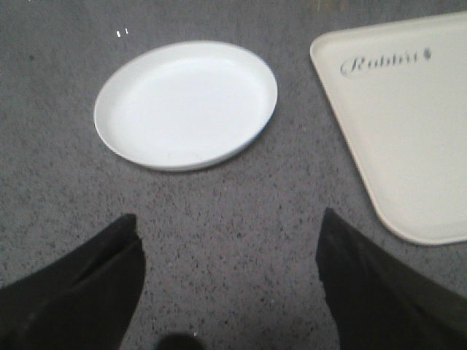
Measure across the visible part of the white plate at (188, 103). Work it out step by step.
Actual span ≈ 18.1 cm
Edges: (95, 122), (277, 89)
Apparent span = sqrt((277 - 95)^2 + (122 - 89)^2) = 185 px
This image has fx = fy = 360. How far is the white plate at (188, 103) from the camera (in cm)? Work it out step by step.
Depth = focal length * actual span / apparent span = 360 * 18.1 / 185 = 35.2 cm
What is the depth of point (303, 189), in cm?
30.0
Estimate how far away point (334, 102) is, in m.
0.355
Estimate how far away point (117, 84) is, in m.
0.390
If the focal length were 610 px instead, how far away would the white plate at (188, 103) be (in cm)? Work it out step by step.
Depth = focal length * actual span / apparent span = 610 * 18.1 / 185 = 59.7 cm
